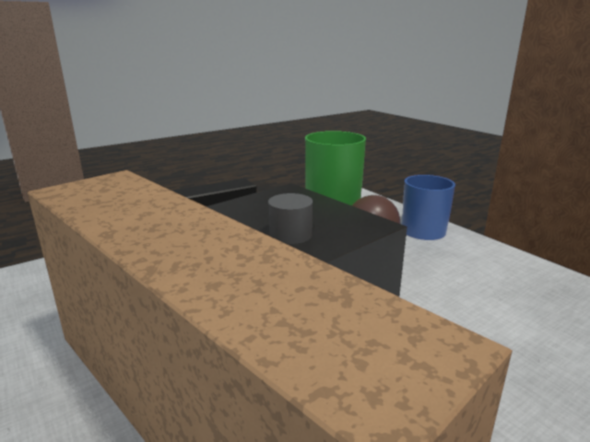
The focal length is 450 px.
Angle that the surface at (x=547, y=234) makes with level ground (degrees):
90
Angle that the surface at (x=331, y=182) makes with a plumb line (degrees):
1
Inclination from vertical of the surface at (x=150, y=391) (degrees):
0
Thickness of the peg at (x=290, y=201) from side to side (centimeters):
2.6
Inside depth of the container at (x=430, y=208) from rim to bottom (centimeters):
4.2
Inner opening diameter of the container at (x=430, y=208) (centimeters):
3.8
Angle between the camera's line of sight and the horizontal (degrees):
24
